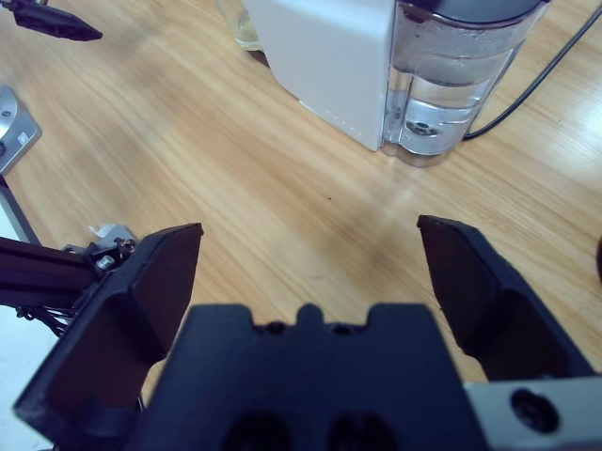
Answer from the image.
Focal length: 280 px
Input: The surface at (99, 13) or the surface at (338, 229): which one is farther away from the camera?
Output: The surface at (99, 13), by depth.
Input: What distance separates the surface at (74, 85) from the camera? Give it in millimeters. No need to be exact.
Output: About 457 mm.
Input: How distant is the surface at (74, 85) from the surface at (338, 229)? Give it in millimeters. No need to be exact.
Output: Best guess: 514 mm.
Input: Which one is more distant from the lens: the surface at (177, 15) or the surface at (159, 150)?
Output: The surface at (177, 15) is the more distant one.
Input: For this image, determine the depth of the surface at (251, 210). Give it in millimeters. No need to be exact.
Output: 334 mm from the camera.
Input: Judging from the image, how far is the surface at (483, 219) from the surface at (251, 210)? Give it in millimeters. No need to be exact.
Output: ~251 mm
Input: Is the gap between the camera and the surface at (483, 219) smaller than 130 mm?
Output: nope
